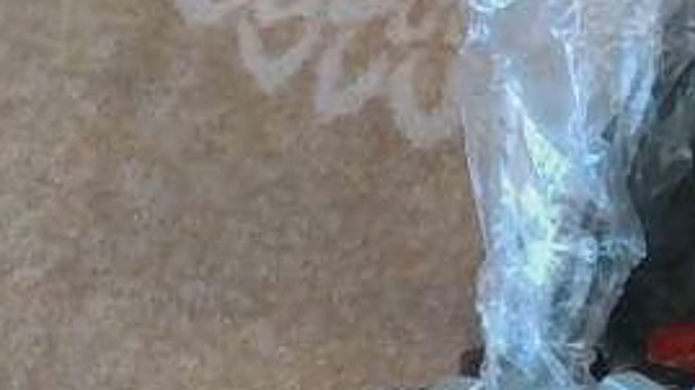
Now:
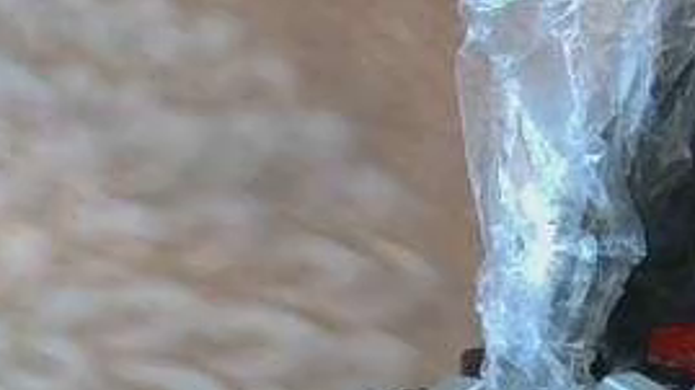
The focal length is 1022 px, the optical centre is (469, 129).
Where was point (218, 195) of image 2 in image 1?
out of view
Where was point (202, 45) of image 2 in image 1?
out of view
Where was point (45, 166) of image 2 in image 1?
out of view
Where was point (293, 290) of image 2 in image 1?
out of view
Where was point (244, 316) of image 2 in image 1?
out of view
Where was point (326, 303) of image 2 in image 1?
out of view
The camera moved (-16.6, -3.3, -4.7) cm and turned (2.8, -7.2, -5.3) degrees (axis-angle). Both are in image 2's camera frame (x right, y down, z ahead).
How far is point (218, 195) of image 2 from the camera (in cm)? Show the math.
Match in image 1: out of view, so can't triangulate
Estimated depth ≈ 55.5 cm
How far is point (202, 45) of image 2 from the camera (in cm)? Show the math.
Match in image 1: out of view, so can't triangulate
Estimated depth ≈ 60.3 cm
